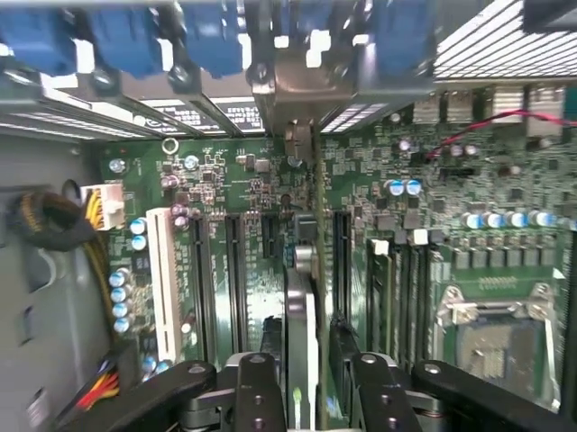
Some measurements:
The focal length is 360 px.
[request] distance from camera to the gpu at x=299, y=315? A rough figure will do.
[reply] about 13 cm
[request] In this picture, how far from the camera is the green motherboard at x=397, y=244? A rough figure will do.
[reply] about 19 cm
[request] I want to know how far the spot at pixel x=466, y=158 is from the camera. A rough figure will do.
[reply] about 20 cm
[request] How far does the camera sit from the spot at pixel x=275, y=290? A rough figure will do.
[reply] about 21 cm
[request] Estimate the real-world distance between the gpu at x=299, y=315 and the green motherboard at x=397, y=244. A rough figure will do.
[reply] about 9 cm
